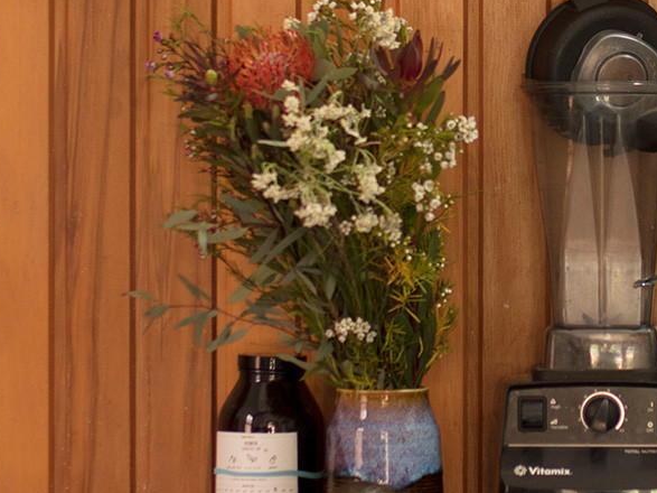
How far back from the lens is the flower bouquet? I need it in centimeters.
~203cm
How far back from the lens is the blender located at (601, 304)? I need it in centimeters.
~217cm
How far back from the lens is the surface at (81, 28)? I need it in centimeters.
~224cm
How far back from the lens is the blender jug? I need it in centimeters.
~217cm
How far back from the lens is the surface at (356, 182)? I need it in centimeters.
~206cm
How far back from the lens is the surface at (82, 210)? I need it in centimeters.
~224cm
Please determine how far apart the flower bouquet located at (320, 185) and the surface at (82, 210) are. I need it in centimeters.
~33cm
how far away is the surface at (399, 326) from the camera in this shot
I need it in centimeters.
~211cm
